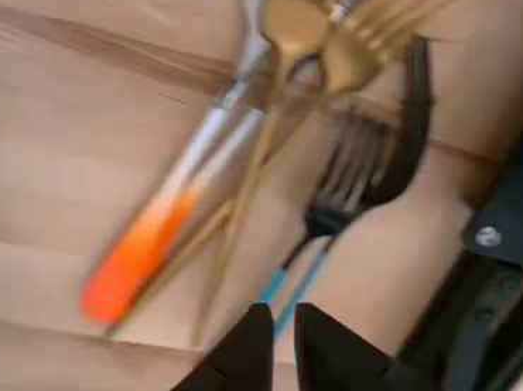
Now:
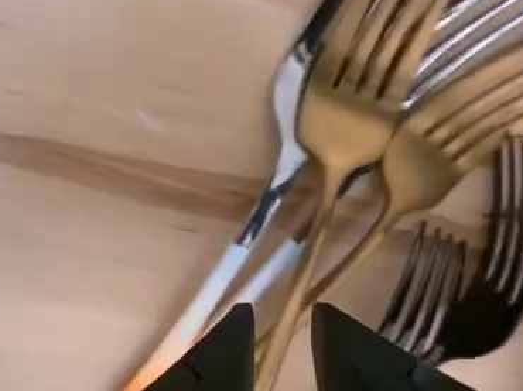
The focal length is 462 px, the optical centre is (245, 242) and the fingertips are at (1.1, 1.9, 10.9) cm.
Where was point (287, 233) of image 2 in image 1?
[252, 106]
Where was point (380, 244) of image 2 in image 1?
[319, 119]
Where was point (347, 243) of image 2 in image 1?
[294, 116]
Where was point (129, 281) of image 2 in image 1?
[134, 140]
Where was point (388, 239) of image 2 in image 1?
[324, 115]
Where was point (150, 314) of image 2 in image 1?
[149, 167]
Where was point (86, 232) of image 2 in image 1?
[104, 98]
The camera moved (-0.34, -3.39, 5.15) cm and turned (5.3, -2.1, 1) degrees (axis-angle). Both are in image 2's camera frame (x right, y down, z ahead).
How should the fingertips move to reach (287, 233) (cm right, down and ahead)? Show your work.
Match in image 1: (252, 106)
Lens distortion: small
Corrected for the turn = (252, 106) rotated by (-5.3, 2.1, -1) degrees = (267, 151)
Parallax in y = 151 - 233 = -82 px
Pixels from centre = 151 - 242 = -91 px
Depth = (focal length × move down - pixels from centre × move ahead) / parallax = (462 × (-3.39) - (-91) × 5.15) / (-82) = (-1566.18 - (-468.65)) / (-82) = -1097.53 / (-82) = 13.4 cm
Right of the camera = (x - centre x) × depth / focal length = (287 - 245) × 13.4 / 462 = 1.2 cm
Down from the camera = (y - centre y) × depth / focal length = (233 - 242) × 13.4 / 462 = -0.3 cm
From the fingertips = (right, down, depth) - fingertips = (1.2, -0.3, 13.4) - (1.1, 1.9, 10.9) = (0.1, -2.2, 2.5) cm
Would closing now pinch that exact spot? no
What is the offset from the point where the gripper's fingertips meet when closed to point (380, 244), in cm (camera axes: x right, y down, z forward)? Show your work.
Match in image 1: (319, 119)
Lens distortion: small
Corrected for the turn = (319, 119) rotated by (-5.3, 2.1, -1) degrees = (333, 162)
Parallax in y = 162 - 244 = -82 px
Pixels from centre = 162 - 242 = -80 px
Depth = (focal length × move down - pixels from centre × move ahead) / parallax = (462 × (-3.39) - (-80) × 5.15) / (-82) = (-1566.18 - (-412)) / (-82) = -1154.18 / (-82) = 14.1 cm
Right of the camera = (x - centre x) × depth / focal length = (380 - 245) × 14.1 / 462 = 4.1 cm
Down from the camera = (y - centre y) × depth / focal length = (244 - 242) × 14.1 / 462 = 0.1 cm
From the fingertips = (right, down, depth) - fingertips = (4.1, 0.1, 14.1) - (1.1, 1.9, 10.9) = (3.0, -1.8, 3.2) cm
Would closing now pinch that exact spot? no
